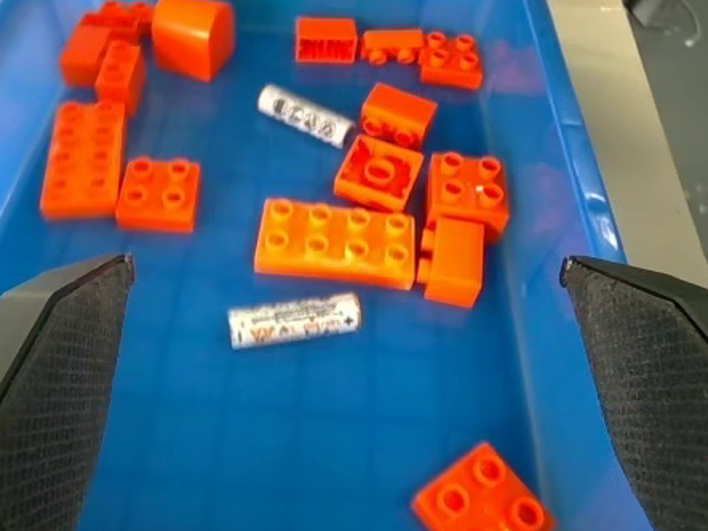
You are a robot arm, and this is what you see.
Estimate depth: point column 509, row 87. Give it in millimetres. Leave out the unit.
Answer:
270
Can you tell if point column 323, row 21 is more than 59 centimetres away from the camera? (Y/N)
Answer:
N
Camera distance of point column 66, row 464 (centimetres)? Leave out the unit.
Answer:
7.1
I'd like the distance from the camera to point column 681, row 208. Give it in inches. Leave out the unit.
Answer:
11.2
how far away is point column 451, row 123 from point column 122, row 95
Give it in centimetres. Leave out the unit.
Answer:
15.0
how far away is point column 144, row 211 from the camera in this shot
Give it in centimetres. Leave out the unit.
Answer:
23.6
